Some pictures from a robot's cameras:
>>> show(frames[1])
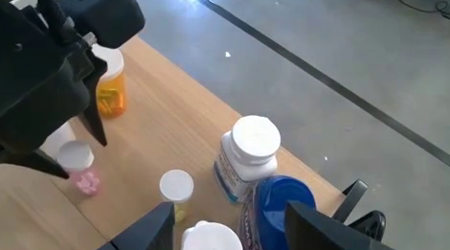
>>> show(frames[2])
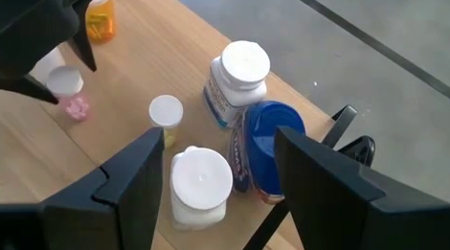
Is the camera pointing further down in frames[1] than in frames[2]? no
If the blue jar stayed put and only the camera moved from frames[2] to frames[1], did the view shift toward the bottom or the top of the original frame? the top
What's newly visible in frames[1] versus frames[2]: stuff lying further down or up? up
